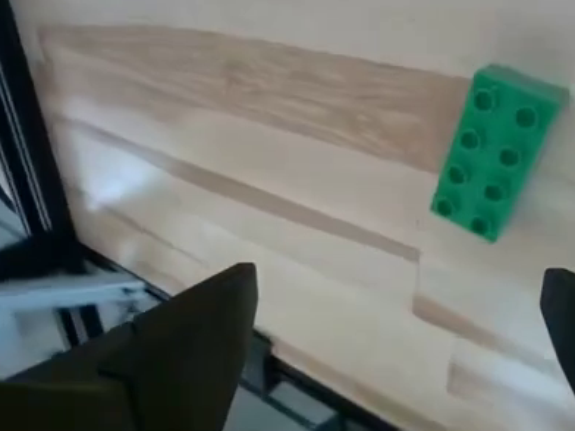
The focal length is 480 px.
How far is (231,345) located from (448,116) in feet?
0.493

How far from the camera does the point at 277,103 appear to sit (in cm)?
26.4

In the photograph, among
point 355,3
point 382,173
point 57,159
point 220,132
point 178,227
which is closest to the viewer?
point 355,3

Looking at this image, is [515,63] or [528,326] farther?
[528,326]

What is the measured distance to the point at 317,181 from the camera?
0.268 m

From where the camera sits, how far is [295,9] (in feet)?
0.758

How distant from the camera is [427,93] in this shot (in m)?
0.202

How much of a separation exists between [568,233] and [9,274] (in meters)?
0.483

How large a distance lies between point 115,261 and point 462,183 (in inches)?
15.49

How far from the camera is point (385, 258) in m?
0.258

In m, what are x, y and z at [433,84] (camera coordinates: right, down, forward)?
(0.063, -0.057, 0.198)

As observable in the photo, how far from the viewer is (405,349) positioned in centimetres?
27.6

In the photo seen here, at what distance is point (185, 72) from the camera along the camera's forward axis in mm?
306

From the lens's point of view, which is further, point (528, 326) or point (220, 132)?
point (220, 132)

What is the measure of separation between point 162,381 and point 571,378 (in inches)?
3.01

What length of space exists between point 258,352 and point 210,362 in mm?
297

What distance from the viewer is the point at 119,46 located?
1.119 feet

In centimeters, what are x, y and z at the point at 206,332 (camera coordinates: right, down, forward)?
(-1.3, 1.9, 8.1)

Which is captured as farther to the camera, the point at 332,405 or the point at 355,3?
the point at 332,405

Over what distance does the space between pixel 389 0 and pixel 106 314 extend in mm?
476

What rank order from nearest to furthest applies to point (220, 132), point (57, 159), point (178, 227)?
point (220, 132) → point (178, 227) → point (57, 159)

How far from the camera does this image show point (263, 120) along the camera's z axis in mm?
278

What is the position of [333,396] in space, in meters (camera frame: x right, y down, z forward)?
(0.034, 0.129, 0.341)
